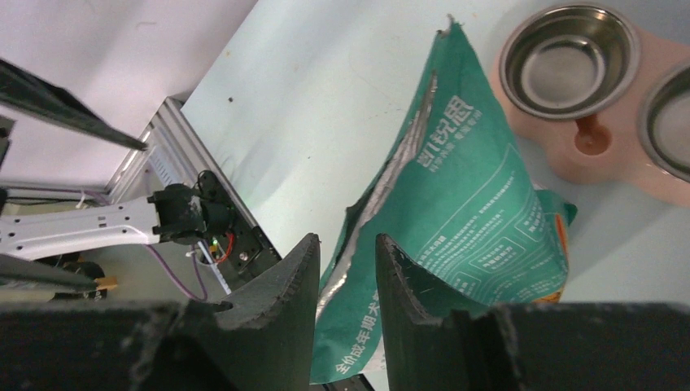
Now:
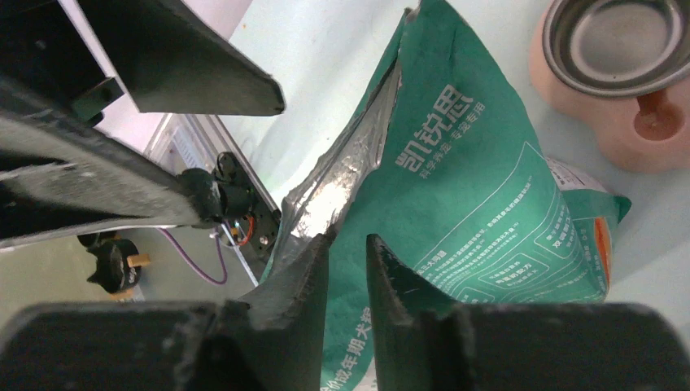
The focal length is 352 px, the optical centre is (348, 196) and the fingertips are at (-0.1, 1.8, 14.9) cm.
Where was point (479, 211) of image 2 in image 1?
[473, 200]
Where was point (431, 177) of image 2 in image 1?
[438, 171]
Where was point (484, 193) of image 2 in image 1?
[478, 184]
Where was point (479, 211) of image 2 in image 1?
[473, 200]
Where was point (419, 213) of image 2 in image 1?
[426, 202]
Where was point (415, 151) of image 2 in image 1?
[428, 150]
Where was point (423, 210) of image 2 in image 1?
[429, 199]
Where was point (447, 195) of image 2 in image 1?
[449, 186]
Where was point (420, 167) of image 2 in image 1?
[430, 163]
